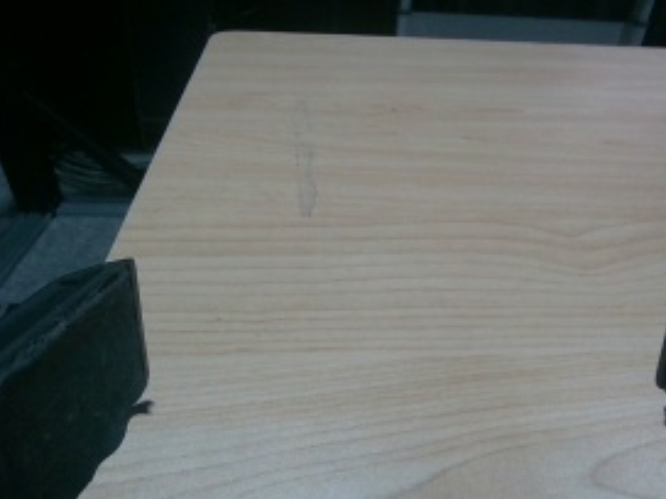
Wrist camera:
Where along the depth axis is the spot at pixel 50,412, counting from the camera in inches?
Answer: 2.6
Where along the depth axis is the spot at pixel 202,446, counting from the camera in inches?
Answer: 5.7
Where along the depth axis is the spot at pixel 295,187, counting from the camera in inches?
Answer: 10.5
